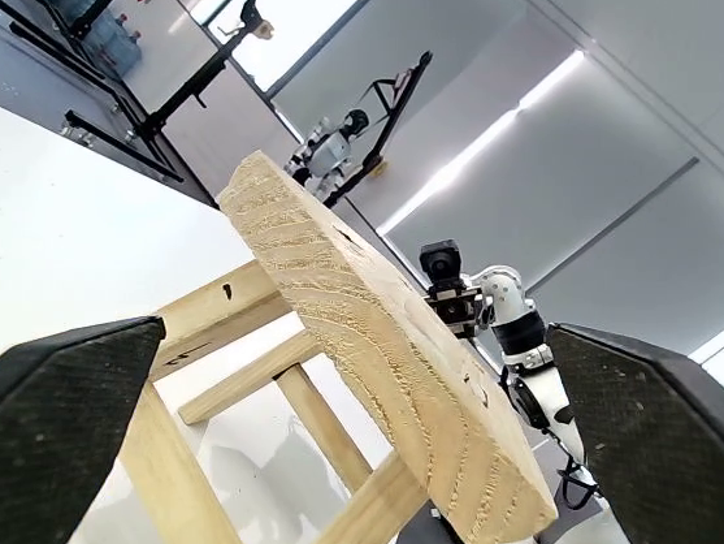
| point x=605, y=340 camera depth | 0.078 m |
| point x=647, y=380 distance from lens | 0.066 m |
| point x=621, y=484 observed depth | 0.070 m |
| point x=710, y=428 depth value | 0.058 m |
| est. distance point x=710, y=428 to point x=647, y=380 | 0.010 m |
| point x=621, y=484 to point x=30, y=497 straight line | 0.102 m |
